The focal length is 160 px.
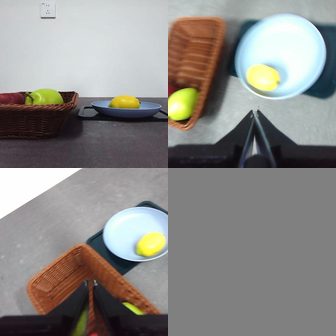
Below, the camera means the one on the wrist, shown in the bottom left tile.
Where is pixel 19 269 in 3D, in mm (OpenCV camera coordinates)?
(-209, 55, 525)

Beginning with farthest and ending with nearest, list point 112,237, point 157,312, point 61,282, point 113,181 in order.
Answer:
point 113,181 → point 112,237 → point 61,282 → point 157,312

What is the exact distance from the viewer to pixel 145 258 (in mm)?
421

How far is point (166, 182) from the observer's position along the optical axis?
1.879 feet

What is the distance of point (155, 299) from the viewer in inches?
14.80

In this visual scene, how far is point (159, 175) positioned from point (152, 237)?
1.108 ft

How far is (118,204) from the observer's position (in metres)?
0.571

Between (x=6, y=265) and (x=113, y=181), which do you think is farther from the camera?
(x=113, y=181)

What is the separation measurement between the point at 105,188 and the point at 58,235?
27.5 cm

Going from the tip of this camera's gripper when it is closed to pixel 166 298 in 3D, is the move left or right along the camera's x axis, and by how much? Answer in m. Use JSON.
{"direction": "right", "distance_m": 0.190}

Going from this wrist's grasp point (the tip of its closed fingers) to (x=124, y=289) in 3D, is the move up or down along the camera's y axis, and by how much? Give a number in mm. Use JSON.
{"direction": "down", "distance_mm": 58}

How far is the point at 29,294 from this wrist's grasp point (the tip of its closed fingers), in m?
0.306

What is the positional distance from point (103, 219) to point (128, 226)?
94mm

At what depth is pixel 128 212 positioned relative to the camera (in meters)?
0.519

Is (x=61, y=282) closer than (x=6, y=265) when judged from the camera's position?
Yes

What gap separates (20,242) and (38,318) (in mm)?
579

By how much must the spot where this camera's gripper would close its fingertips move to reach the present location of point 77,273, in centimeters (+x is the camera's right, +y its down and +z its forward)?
(-2.4, 3.6, 32.2)

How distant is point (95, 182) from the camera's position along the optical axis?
669 millimetres

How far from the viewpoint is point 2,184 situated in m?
0.598

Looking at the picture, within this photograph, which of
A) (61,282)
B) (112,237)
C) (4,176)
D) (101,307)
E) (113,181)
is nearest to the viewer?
(101,307)

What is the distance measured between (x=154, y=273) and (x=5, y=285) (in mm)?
437

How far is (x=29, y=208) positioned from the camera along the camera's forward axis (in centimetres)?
68.3

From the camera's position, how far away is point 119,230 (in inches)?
19.90

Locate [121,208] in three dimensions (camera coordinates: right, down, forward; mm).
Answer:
(133, -155, 560)

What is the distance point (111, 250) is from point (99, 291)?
354 millimetres

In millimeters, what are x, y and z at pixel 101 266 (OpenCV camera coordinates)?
(45, 35, 392)

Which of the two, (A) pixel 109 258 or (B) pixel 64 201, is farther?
(B) pixel 64 201
